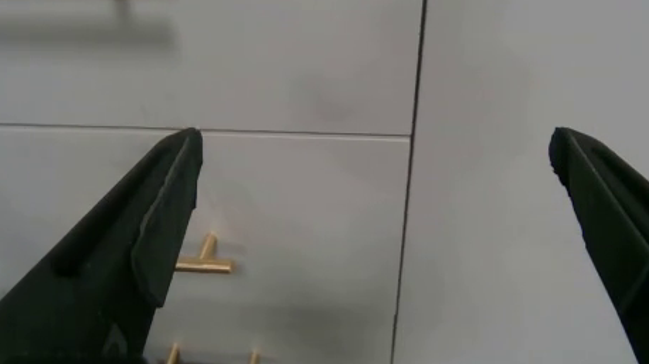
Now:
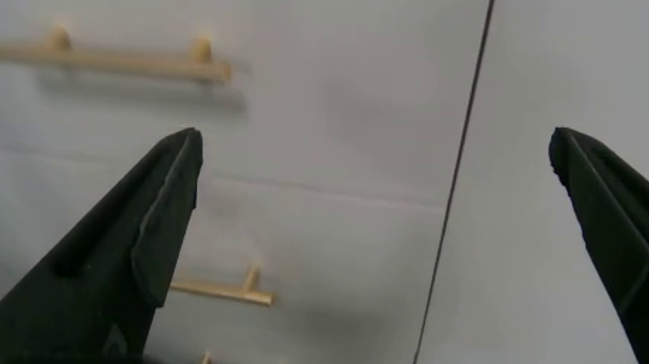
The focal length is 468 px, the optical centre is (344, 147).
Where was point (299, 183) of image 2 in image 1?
[246, 127]
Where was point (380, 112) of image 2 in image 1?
[324, 29]
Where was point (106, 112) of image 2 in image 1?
[14, 59]
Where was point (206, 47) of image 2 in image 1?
out of view
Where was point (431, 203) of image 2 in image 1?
[392, 137]
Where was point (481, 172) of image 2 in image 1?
[441, 93]
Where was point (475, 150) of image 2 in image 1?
[432, 67]
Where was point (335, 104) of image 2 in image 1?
[272, 23]
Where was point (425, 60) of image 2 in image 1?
out of view
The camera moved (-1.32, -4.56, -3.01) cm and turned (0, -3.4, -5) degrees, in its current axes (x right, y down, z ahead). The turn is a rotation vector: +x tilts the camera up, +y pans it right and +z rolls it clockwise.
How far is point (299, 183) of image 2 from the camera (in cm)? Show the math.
Match in image 1: (246, 127)
Lens distortion: small
With the camera's turn undone = (246, 127) rotated by (0, 3.4, 5) degrees = (277, 120)
Parallax in y = 120 - 183 = -63 px
Pixels from centre = 120 - 147 = -27 px
Depth = (focal length * move down - pixels from centre * move ahead) / parallax = (468 * (-4.56) - (-27) * (-3.01)) / (-63) = (-2134.08 - 81.27) / (-63) = -2215.35 / (-63) = 35.2 cm
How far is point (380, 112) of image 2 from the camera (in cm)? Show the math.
Match in image 1: (324, 29)
Lens distortion: small
With the camera's turn undone = (324, 29) rotated by (0, 3.4, 5) degrees = (362, 29)
Parallax in y = 29 - 112 = -83 px
Pixels from centre = 29 - 147 = -118 px
Depth = (focal length * move down - pixels from centre * move ahead) / parallax = (468 * (-4.56) - (-118) * (-3.01)) / (-83) = (-2134.08 - 355.18) / (-83) = -2489.26 / (-83) = 30.0 cm
